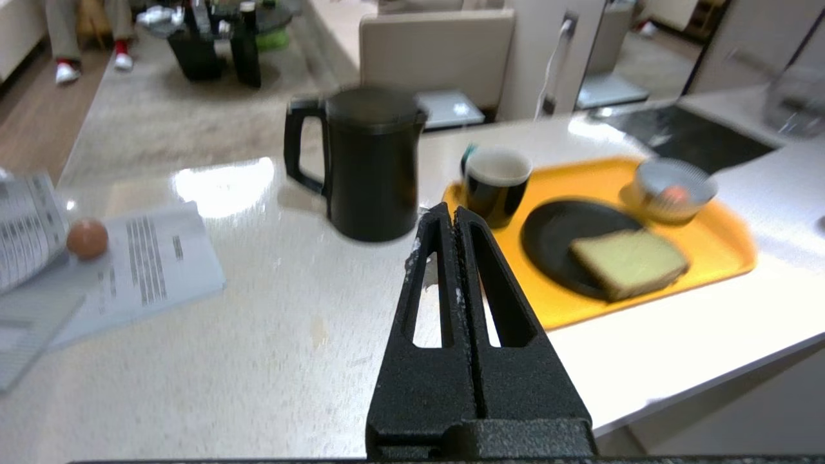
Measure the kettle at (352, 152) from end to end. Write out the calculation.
Real size ≈ 20.4 cm
Endpoints: (344, 234), (360, 86)
Size in the image = √((360 - 344)² + (234 - 86)²) = 149 px
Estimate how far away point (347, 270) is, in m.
0.563
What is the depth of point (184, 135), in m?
2.491
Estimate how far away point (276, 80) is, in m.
3.138
